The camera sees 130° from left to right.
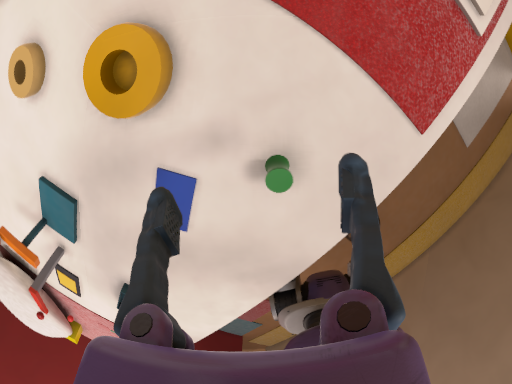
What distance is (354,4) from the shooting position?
14.8 cm

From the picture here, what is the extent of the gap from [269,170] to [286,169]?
0.02 metres

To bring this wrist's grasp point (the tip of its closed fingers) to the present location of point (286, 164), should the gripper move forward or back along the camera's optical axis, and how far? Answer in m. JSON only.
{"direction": "forward", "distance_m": 0.107}

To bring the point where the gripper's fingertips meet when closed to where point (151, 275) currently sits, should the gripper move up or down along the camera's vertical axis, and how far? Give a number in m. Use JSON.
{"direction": "down", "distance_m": 0.036}

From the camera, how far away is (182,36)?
17.5 centimetres

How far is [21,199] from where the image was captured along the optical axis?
0.29m

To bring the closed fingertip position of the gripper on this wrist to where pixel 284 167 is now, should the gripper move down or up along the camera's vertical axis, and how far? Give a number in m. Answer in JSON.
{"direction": "up", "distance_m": 0.023}

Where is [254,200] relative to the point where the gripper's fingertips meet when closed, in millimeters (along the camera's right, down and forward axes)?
(-1, 12, 142)

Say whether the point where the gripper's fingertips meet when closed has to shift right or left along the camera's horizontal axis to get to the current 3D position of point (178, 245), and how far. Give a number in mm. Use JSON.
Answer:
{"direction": "left", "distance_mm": 42}

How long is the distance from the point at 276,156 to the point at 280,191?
40 mm

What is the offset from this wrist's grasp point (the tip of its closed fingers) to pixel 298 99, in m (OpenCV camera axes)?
(0.044, -0.091, 0.074)

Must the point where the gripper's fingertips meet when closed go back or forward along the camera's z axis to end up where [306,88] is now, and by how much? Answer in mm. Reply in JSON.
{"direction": "forward", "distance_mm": 68}

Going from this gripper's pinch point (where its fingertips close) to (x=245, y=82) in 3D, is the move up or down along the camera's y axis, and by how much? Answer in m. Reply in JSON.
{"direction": "up", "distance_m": 0.105}

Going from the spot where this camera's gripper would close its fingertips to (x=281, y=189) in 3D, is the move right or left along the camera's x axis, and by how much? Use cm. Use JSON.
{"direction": "right", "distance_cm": 2.7}

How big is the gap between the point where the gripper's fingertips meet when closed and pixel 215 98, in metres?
0.13

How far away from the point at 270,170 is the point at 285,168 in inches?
0.59

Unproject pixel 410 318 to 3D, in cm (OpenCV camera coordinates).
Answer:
(113.2, 92.7, 119.4)

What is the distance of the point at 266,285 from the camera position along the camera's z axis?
0.38m

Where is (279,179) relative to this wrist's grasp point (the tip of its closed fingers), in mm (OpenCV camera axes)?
(24, -11, 86)

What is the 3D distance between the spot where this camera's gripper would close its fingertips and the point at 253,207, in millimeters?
150
